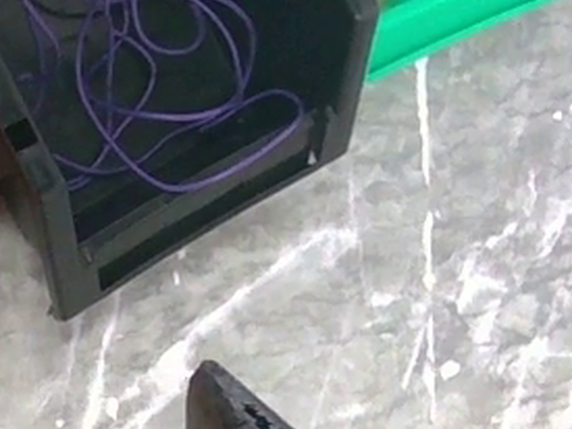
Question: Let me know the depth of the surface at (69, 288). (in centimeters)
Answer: 26.3 centimeters

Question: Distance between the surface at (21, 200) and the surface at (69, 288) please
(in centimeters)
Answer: 3.0 centimeters

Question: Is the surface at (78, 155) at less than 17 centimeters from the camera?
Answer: No

